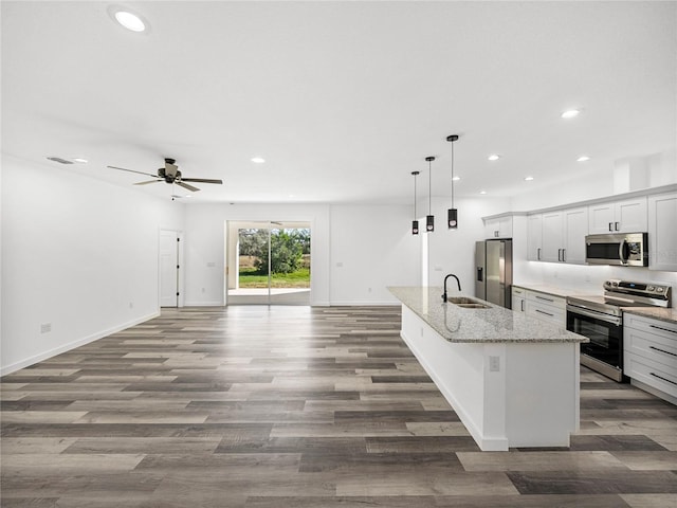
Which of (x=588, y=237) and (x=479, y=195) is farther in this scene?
(x=479, y=195)

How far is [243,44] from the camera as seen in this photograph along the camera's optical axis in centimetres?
177

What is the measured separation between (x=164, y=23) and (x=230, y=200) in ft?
20.4

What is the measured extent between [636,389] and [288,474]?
3.70 m

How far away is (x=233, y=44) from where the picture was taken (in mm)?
1765

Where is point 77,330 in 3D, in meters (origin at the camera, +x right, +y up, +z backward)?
(-4.03, -1.18, -4.82)

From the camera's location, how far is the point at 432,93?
232 cm

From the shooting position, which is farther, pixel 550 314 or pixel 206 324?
pixel 206 324

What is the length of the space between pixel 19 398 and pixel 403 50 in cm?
467

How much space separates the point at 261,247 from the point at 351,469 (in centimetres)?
697

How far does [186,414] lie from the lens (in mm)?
2861

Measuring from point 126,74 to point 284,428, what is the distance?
2.87 metres

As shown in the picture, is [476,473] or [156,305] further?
[156,305]

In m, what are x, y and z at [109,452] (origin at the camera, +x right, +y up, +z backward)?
(-1.71, -1.48, -2.33)

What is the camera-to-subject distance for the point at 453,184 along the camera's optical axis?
18.4 feet

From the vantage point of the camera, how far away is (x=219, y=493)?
193 cm

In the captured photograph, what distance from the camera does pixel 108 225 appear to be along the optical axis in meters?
5.41

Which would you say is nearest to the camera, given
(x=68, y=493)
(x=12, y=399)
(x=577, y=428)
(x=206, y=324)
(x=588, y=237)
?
(x=68, y=493)

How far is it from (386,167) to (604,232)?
3007 mm

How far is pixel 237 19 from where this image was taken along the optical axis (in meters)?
1.58

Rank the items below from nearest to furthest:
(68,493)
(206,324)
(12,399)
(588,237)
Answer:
1. (68,493)
2. (12,399)
3. (588,237)
4. (206,324)

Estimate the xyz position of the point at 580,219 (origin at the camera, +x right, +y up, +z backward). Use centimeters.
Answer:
(354, 50, -457)

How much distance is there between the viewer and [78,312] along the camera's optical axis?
4.84m
